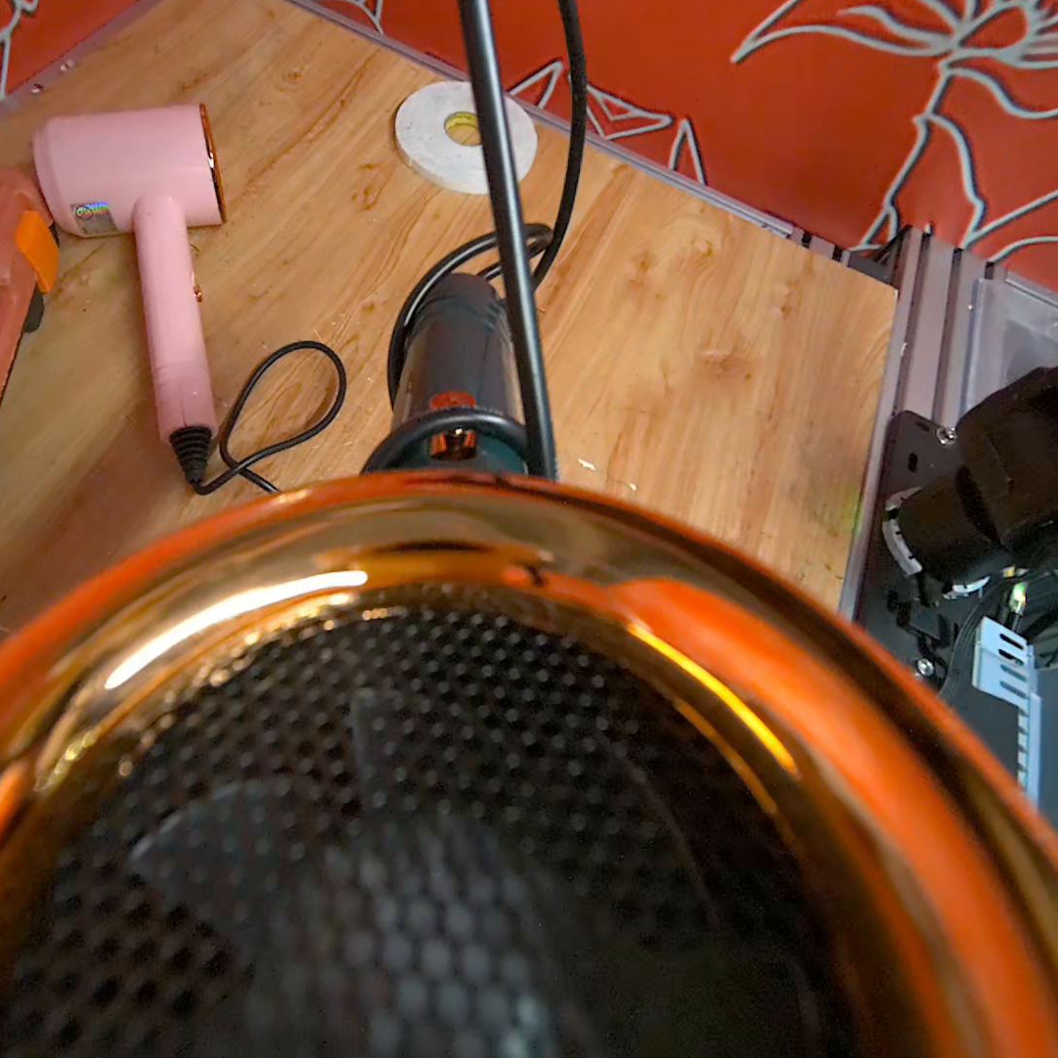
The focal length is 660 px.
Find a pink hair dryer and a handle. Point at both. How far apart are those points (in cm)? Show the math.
Pink hair dryer: pixel (123, 169), depth ≈ 42.8 cm
Handle: pixel (176, 335), depth ≈ 41.4 cm
Gap across the image ≈ 11.1 cm
Depth gap = 42.8 - 41.4 = 1.4 cm
Straight-line distance = sqrt(gap across the image^2 + depth gap^2) = sqrt(11.1^2 + 1.4^2) = 11.2 cm
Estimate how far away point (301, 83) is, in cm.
58.6
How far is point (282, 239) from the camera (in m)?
0.50
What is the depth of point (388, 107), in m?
0.59
